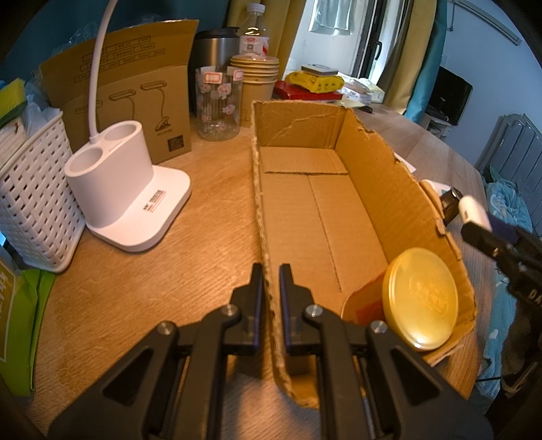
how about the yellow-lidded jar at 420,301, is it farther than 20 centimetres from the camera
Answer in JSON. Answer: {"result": false}
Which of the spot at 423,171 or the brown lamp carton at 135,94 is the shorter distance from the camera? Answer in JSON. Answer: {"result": "brown lamp carton at 135,94"}
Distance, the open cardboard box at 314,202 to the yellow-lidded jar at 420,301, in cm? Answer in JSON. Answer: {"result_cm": 14.3}
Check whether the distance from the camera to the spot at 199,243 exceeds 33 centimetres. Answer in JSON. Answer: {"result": false}
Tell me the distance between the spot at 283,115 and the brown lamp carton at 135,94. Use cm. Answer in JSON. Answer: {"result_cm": 17.2}
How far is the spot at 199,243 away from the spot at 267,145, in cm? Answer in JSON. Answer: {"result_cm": 15.6}
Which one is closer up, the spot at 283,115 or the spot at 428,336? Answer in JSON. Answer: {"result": "spot at 428,336"}
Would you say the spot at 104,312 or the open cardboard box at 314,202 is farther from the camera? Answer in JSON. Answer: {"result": "open cardboard box at 314,202"}
